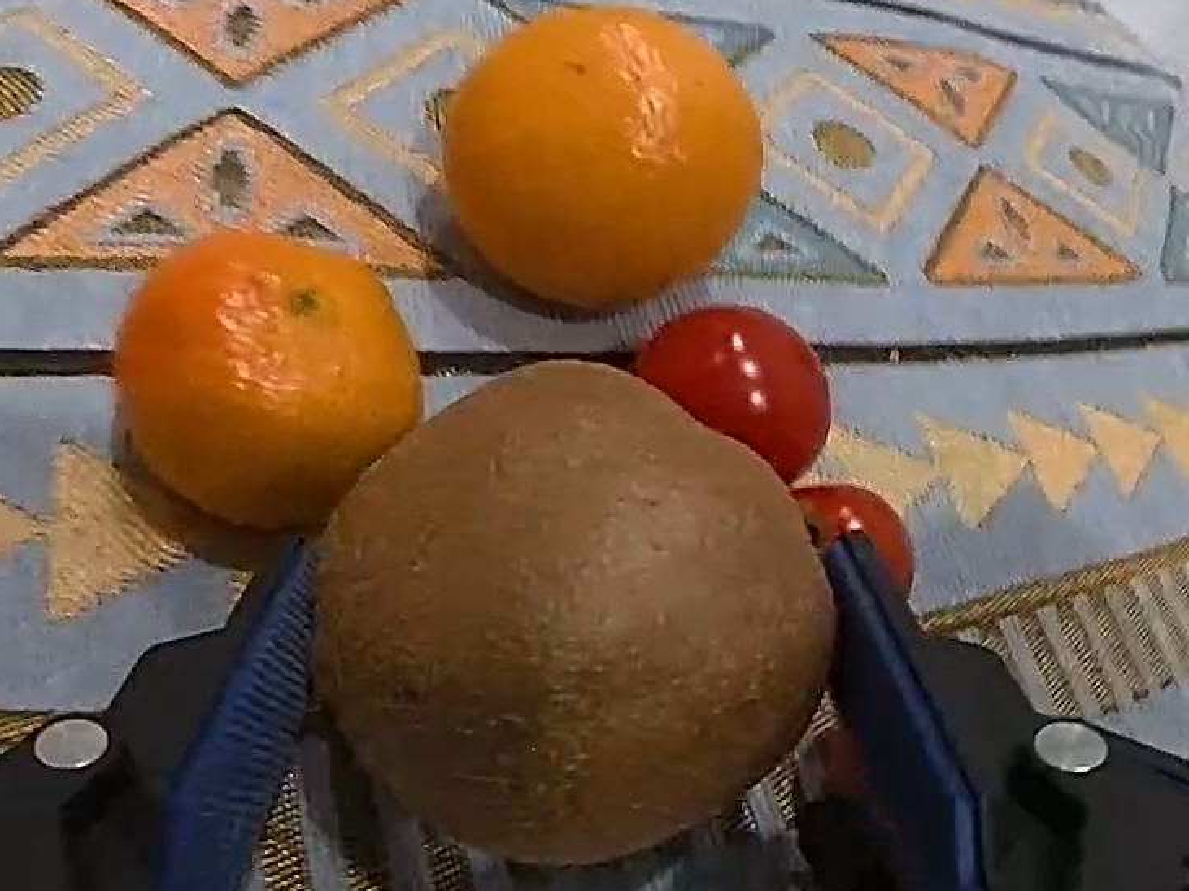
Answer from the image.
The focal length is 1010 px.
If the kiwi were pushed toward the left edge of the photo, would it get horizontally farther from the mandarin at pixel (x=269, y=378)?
no
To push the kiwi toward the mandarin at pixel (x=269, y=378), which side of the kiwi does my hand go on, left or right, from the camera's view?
right
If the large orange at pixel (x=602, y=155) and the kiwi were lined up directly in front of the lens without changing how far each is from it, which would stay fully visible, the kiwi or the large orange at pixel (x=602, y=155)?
the kiwi
